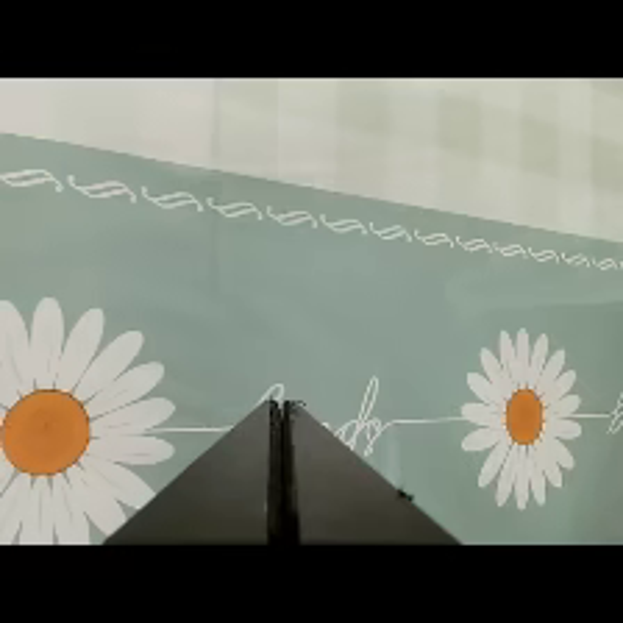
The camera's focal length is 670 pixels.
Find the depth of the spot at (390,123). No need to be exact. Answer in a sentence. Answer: The camera's distance to the spot at (390,123) comes out to 0.41 metres.
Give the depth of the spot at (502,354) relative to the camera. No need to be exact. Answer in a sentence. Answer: Relative to the camera, the spot at (502,354) sits at a depth of 0.45 metres.
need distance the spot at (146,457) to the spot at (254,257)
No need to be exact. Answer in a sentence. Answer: The straight-line distance between the spot at (146,457) and the spot at (254,257) is 0.12 metres.
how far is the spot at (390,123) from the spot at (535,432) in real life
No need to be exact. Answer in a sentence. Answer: A string stretched from the spot at (535,432) to the spot at (390,123) would measure 0.23 metres.
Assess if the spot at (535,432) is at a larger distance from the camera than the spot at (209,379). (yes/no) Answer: yes
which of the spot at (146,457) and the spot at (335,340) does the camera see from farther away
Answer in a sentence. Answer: Measured from the camera, the farther of the spot at (146,457) and the spot at (335,340) is the spot at (335,340).
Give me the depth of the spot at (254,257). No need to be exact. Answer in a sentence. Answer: Relative to the camera, the spot at (254,257) sits at a depth of 0.36 metres.
